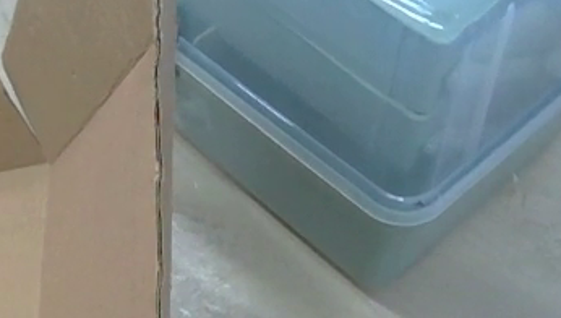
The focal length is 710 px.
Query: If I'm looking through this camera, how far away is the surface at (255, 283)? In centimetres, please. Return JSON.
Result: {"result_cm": 43.2}
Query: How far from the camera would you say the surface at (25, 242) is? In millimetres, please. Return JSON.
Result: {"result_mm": 368}
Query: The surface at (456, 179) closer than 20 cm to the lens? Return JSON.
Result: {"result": false}
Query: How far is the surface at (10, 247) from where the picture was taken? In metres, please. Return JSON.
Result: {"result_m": 0.369}
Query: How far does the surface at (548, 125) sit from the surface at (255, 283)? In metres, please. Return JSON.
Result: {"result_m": 0.184}
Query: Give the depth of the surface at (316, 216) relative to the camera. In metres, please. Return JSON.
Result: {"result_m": 0.407}
